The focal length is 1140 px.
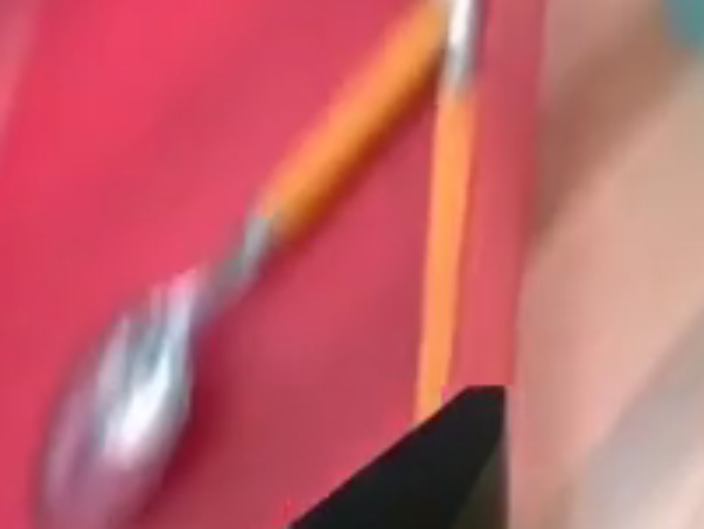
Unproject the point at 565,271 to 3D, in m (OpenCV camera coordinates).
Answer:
(0.055, 0.002, 0.286)

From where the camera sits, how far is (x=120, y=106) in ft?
1.17

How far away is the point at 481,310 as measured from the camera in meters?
0.27

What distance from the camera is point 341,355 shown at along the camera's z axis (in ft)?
0.98

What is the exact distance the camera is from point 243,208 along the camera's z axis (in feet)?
1.07

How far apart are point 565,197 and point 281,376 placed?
0.09 m

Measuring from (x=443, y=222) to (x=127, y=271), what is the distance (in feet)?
0.31

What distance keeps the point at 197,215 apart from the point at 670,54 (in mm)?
139

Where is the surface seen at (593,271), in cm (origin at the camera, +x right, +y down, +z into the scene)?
(6.2, 0.2, 28.3)

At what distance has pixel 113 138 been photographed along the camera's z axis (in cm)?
35.3

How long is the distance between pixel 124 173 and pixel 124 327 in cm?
5.4

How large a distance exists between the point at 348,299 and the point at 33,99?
0.430 ft

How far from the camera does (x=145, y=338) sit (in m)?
0.31

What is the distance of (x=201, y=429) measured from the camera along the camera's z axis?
30.4 cm

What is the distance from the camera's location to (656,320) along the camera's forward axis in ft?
0.89

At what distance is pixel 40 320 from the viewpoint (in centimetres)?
33.5

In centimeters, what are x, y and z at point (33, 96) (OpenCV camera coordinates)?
(-9.5, -5.2, 37.1)
